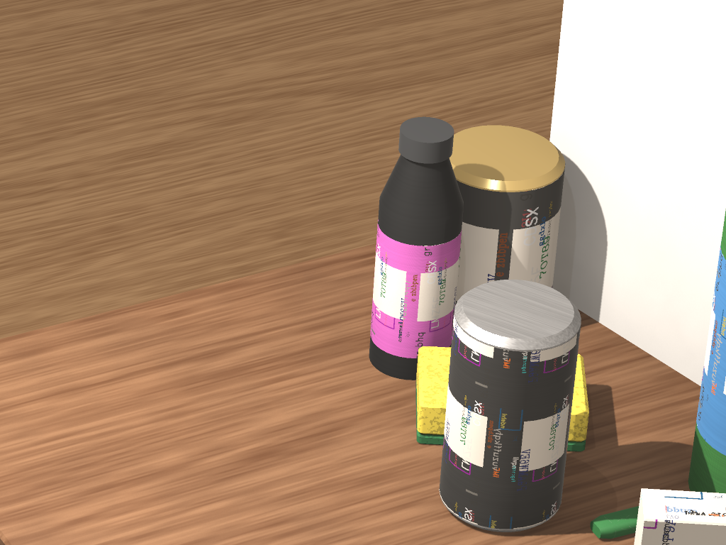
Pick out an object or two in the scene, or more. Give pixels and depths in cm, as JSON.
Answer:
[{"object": "can", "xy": [509, 404], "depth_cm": 150.3}]

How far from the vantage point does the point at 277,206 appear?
3.202m

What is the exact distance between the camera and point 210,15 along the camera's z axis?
3594mm

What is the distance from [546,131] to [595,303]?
166.4 centimetres

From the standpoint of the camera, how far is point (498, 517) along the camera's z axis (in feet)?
5.052

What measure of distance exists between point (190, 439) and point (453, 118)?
1.823 meters

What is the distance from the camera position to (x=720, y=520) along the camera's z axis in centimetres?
145.1

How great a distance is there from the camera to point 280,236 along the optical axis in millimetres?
3148

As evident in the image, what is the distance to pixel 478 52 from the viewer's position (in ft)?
11.635

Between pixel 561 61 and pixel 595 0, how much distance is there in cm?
5.2

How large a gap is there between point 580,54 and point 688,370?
19.2cm

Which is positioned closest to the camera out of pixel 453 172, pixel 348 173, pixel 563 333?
pixel 563 333

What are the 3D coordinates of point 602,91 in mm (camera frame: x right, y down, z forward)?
(137, -104, 1669)

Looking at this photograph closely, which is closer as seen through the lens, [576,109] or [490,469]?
[490,469]

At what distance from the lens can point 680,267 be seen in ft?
5.458

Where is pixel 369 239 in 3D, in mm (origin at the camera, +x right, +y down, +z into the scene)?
(7, -36, 3153)

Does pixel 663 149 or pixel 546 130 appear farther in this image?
pixel 546 130

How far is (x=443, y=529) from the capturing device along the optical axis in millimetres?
1549
